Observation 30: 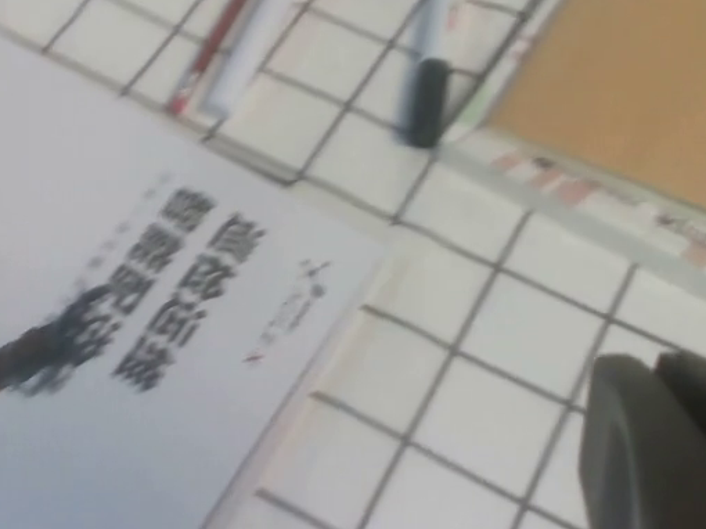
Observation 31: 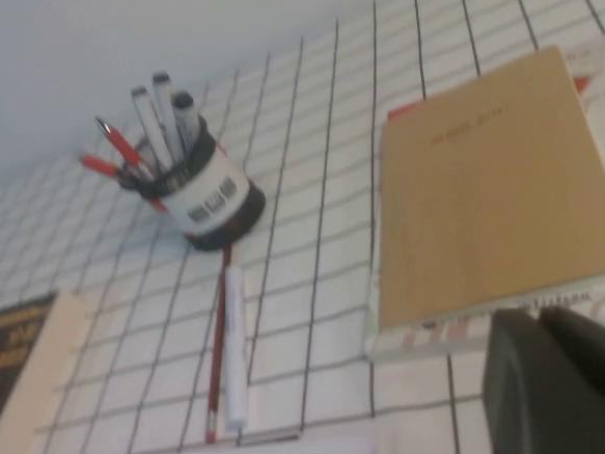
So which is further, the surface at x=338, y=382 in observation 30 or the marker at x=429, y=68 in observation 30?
The marker at x=429, y=68 in observation 30
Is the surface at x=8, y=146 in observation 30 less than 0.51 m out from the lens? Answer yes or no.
Yes
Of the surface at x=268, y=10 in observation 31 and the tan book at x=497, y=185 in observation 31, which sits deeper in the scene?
The surface at x=268, y=10 in observation 31
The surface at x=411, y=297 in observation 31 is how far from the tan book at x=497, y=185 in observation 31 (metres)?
0.092 m
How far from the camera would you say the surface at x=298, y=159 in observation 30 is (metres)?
0.369 m
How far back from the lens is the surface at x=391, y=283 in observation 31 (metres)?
0.398 m
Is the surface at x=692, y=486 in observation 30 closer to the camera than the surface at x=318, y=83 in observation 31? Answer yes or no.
Yes
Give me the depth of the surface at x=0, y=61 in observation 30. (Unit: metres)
0.387 m
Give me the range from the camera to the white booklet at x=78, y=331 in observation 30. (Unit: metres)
0.329 m
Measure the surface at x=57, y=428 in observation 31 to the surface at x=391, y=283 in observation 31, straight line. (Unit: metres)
0.309 m
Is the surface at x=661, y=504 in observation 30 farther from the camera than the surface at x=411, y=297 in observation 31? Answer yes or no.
No
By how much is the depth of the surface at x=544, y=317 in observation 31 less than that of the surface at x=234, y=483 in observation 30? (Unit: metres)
0.197 m
